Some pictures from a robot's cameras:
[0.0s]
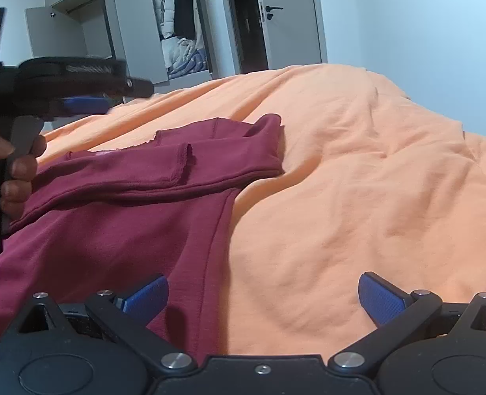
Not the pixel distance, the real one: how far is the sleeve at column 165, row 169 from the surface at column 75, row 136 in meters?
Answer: 0.491 meters
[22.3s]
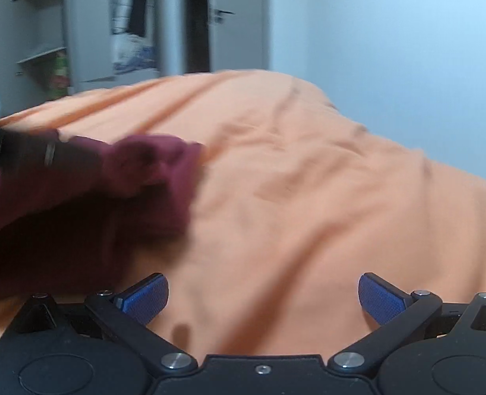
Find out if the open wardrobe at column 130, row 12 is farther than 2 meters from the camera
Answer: yes
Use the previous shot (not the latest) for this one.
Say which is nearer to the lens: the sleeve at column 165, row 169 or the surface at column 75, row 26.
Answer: the sleeve at column 165, row 169
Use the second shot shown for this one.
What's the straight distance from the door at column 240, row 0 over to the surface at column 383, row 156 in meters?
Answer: 2.597 meters
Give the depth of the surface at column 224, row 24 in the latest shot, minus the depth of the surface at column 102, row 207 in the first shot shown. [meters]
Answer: 1.908 meters
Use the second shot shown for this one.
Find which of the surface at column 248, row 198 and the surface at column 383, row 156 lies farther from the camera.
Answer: the surface at column 383, row 156
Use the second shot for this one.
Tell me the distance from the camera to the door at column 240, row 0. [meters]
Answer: 2.244 meters
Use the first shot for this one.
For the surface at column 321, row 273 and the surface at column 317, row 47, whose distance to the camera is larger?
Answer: the surface at column 317, row 47
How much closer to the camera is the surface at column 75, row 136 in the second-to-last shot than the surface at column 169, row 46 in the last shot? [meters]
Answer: 1.997 meters
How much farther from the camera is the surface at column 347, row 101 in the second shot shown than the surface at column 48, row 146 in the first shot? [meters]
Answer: 1.560 meters
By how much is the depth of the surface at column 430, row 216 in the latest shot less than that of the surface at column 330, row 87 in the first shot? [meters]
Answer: 0.312 meters
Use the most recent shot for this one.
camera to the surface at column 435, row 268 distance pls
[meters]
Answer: 0.161 meters
